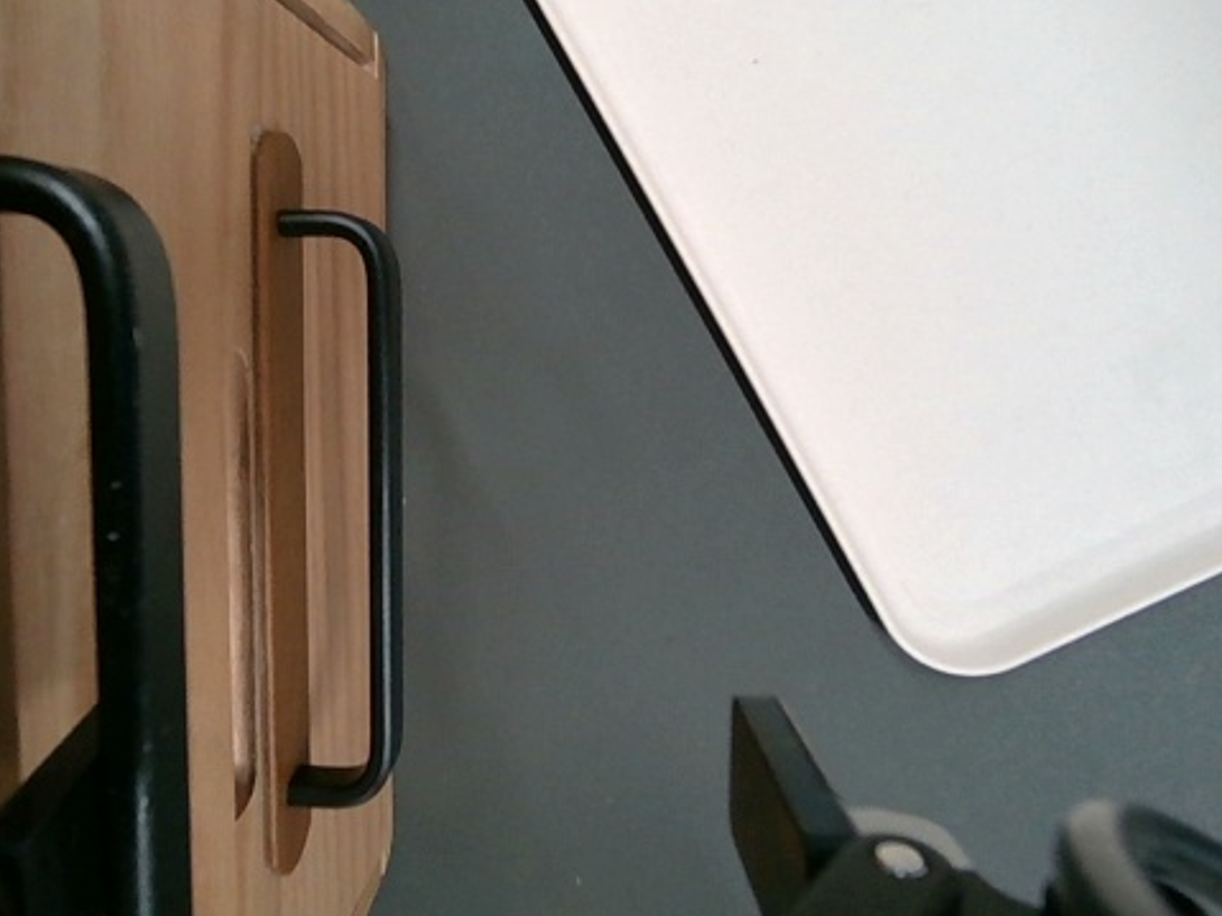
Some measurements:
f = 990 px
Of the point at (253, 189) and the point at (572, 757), the point at (572, 757) is lower.
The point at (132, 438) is 27.7 cm above the tabletop.
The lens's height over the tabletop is 38.7 cm.
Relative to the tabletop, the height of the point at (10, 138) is 24.8 cm.
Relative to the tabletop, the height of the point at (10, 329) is 25.5 cm.
